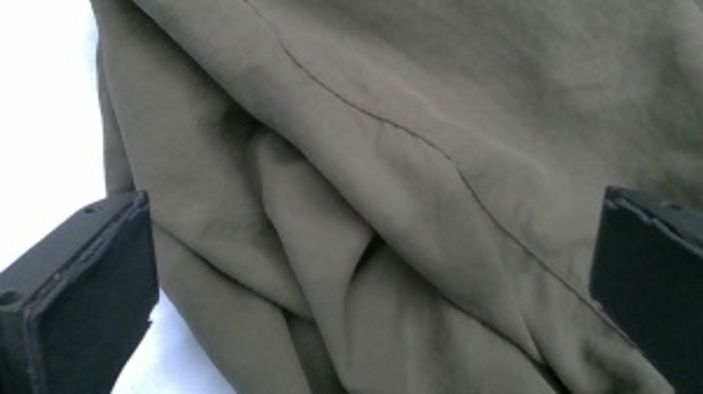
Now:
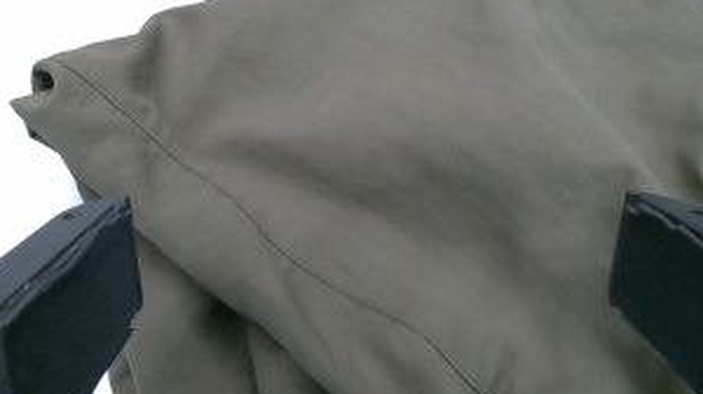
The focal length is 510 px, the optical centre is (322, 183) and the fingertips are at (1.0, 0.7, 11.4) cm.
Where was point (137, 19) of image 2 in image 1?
out of view
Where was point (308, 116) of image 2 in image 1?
out of view
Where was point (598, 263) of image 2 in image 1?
[627, 100]
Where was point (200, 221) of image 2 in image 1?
[215, 8]
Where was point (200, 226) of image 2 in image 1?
[215, 12]
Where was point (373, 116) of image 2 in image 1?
out of view
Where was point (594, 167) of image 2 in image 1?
out of view
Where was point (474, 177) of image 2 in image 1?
[503, 0]
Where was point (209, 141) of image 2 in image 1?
out of view
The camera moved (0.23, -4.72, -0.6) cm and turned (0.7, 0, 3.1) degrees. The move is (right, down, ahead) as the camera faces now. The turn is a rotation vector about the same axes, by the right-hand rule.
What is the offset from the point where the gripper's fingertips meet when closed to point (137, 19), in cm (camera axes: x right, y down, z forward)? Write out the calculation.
Same point in image 1: out of view, so can't triangulate
Depth ~ 20.2 cm
Right of the camera = (x - centre x) * depth / focal length = (137 - 322) * 20.2 / 510 = -7.3 cm
Down from the camera = (y - centre y) * depth / focal length = (19 - 183) * 20.2 / 510 = -6.5 cm
From the fingertips = (right, down, depth) - fingertips = (-7.3, -6.5, 20.2) - (1.0, 0.7, 11.4) = (-8.3, -7.2, 8.8) cm
Would closing now pinch that exact spot? no
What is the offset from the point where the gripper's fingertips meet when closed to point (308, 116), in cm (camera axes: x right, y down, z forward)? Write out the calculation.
Same point in image 1: out of view, so can't triangulate
Depth ~ 14.7 cm
Right of the camera = (x - centre x) * depth / focal length = (308 - 322) * 14.7 / 510 = -0.4 cm
Down from the camera = (y - centre y) * depth / focal length = (116 - 183) * 14.7 / 510 = -1.9 cm
From the fingertips = (right, down, depth) - fingertips = (-0.4, -1.9, 14.7) - (1.0, 0.7, 11.4) = (-1.4, -2.6, 3.3) cm
Would closing now pinch that exact spot? no
